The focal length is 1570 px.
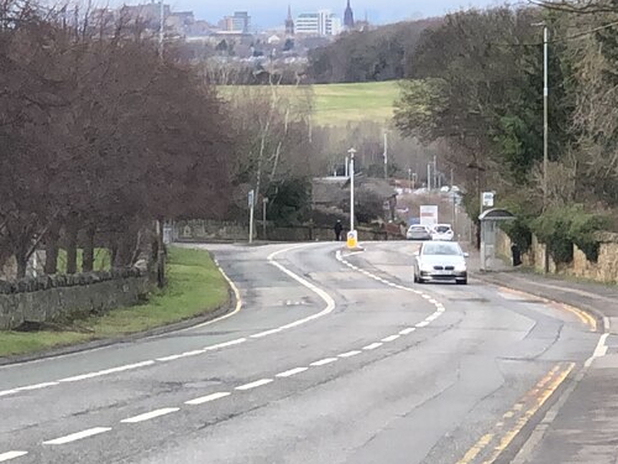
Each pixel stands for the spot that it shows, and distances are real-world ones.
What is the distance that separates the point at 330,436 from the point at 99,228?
37130mm

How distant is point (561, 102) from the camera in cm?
6730

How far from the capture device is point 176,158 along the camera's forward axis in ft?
167

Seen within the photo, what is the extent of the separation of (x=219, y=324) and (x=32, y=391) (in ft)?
60.2

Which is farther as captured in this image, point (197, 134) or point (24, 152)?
point (197, 134)

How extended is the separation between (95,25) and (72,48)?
19.4 feet

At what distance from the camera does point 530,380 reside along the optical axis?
75.1 ft

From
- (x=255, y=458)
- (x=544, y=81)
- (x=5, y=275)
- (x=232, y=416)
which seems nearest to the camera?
(x=255, y=458)

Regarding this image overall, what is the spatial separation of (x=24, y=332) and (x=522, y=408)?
16938mm

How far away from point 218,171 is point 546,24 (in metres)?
15.2

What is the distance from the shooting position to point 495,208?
6728 cm

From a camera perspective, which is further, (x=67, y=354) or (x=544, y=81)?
(x=544, y=81)

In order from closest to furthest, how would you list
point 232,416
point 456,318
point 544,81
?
point 232,416 → point 456,318 → point 544,81

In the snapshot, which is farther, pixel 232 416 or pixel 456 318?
pixel 456 318

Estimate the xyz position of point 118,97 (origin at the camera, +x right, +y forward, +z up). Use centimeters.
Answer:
(-534, 4376, 377)

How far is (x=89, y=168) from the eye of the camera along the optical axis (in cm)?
4126

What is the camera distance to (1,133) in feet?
99.7

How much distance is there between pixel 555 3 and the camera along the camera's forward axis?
58.5ft

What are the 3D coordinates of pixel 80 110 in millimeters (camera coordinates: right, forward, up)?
(-6061, 41532, 3222)

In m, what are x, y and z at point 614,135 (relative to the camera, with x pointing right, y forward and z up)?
(8.26, 42.77, 2.60)

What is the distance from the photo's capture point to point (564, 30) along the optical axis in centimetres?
5099

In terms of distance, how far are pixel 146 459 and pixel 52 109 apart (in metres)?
22.4

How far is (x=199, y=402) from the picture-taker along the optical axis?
63.6 feet
